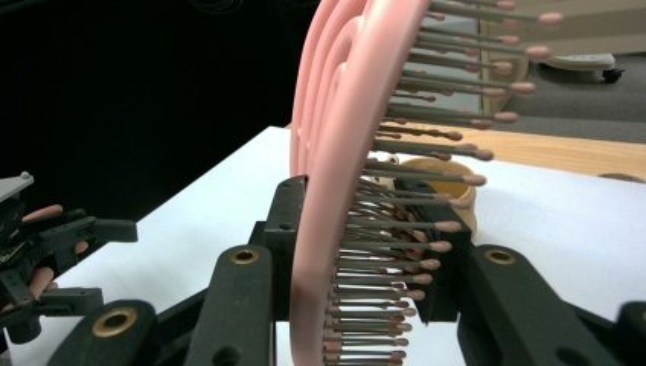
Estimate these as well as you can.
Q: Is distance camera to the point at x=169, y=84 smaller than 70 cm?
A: no
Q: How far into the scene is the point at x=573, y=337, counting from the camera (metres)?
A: 0.050 m
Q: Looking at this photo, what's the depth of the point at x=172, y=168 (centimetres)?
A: 132.4 cm
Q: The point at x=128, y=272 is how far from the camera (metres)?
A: 0.434 m
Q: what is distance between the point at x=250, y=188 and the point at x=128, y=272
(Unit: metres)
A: 0.198 m
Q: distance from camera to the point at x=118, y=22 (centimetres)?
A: 105.9 cm
